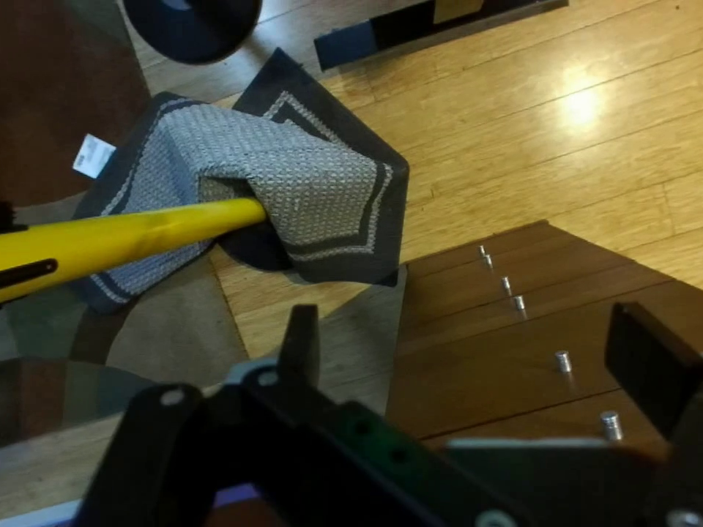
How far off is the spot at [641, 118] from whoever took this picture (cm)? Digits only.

123.5

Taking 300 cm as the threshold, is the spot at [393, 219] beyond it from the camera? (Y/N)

N

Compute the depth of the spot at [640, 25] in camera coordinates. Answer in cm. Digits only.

120.4

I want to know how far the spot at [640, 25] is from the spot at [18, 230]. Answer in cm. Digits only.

129.4

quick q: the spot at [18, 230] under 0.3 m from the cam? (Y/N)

N

